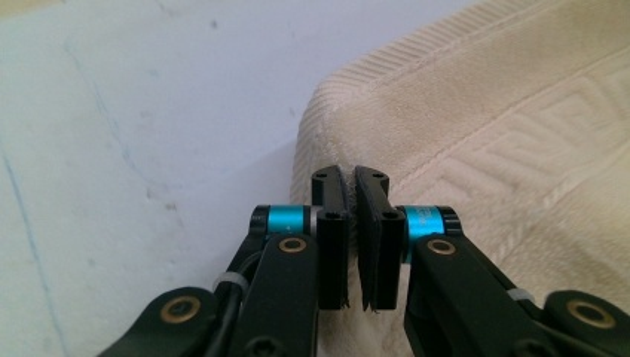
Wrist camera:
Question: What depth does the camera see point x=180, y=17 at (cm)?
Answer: 23.5 centimeters

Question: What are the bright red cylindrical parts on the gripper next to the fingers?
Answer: They're blue, not red.

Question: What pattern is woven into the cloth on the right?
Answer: A raised, angular maze-like pattern.

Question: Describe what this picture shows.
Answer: A black two-fingered gripper reaches in from the bottom of the view, with its fingers close together at the rounded corner of a cream cloth. The cloth lies on a pale surface that has faint blue lines and small smudges.

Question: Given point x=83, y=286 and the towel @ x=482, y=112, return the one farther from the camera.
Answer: the towel @ x=482, y=112

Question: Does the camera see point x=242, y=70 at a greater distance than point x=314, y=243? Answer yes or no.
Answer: yes

